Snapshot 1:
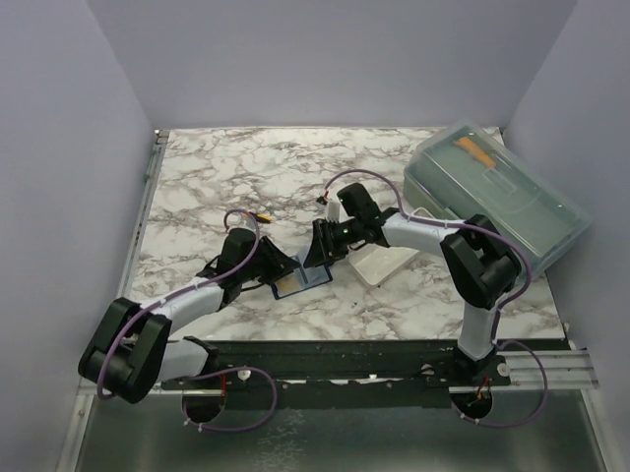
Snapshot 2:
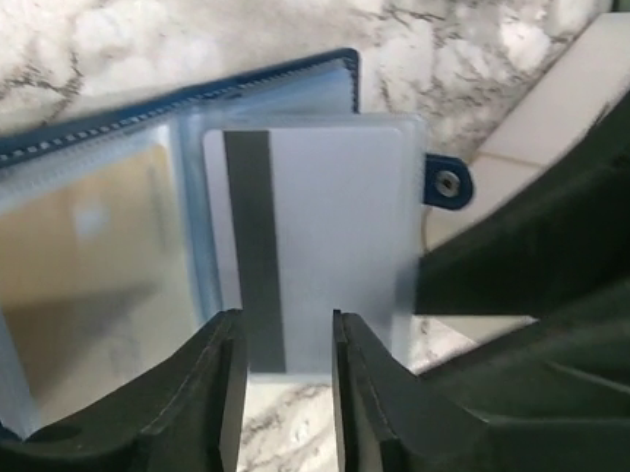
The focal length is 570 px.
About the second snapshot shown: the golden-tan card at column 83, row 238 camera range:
133 millimeters
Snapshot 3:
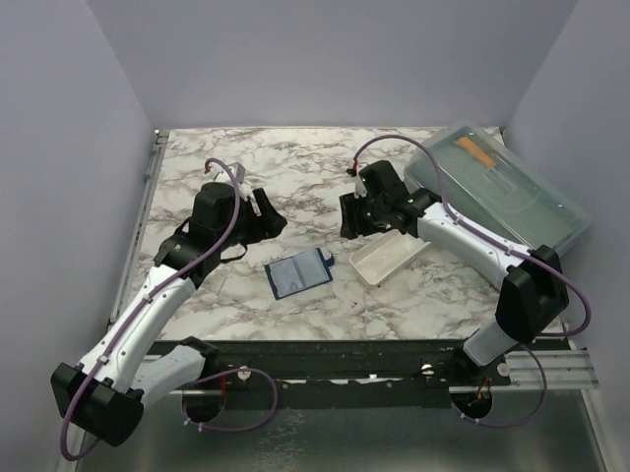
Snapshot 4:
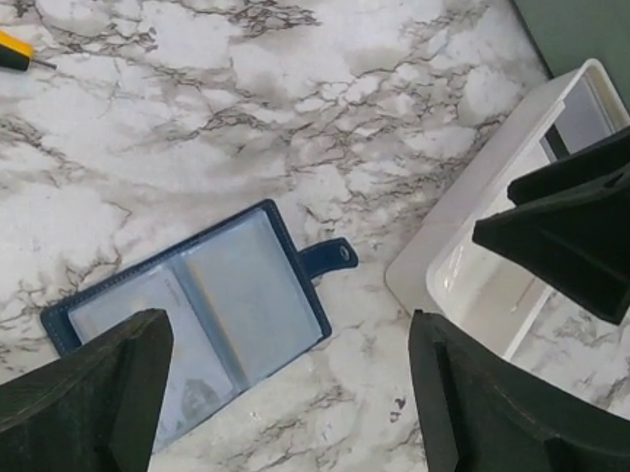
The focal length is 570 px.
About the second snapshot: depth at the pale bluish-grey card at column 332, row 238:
166 millimeters
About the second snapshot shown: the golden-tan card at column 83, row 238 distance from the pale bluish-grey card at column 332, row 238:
68 millimeters
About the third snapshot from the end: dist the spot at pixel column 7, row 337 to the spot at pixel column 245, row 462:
141 millimeters
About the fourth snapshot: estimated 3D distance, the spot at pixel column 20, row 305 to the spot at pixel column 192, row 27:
197 millimeters
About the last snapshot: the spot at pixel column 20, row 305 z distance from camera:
306 millimeters
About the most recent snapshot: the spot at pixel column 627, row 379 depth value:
576 millimeters
